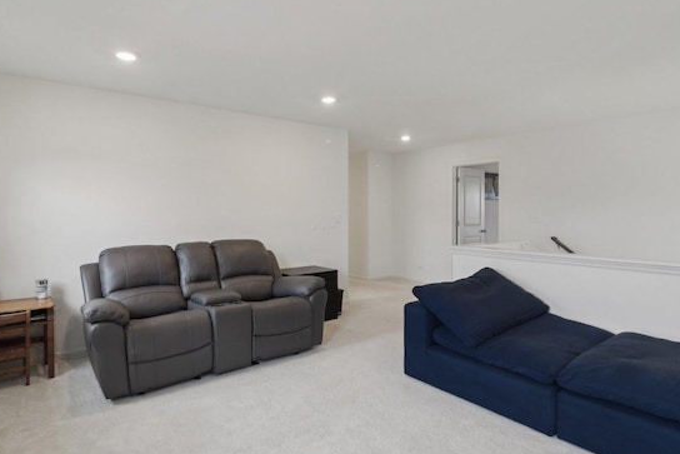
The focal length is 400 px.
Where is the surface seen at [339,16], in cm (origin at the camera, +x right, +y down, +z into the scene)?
(-1, -125, 235)

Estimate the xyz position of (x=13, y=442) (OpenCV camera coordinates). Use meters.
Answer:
(-1.85, 1.21, 2.23)

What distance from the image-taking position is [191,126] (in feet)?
13.9

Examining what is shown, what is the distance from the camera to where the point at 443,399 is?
9.36 ft

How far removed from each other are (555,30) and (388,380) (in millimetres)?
2689

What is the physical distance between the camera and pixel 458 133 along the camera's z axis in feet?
19.5

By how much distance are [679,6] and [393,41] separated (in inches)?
63.1

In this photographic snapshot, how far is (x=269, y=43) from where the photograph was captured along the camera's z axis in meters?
2.70

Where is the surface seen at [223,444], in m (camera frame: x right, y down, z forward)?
(-0.66, 1.22, 2.27)

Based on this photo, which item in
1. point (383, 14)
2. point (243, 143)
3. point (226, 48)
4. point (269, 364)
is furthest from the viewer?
point (243, 143)

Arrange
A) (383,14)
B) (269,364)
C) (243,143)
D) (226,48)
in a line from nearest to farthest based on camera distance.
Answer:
(383,14) → (226,48) → (269,364) → (243,143)

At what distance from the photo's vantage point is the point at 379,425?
2.49 m

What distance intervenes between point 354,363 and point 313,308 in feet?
2.00

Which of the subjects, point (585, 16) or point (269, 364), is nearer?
point (585, 16)

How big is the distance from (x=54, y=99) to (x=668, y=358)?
16.0 feet

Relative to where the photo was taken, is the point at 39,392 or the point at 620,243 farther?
the point at 620,243

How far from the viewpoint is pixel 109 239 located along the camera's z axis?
3739 mm

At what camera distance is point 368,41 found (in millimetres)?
2718

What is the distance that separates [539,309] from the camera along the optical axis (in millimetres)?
3317

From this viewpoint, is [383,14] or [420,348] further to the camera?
[420,348]

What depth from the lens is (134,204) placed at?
3.87 m

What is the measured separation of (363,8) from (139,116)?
2687mm

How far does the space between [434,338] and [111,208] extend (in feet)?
10.3
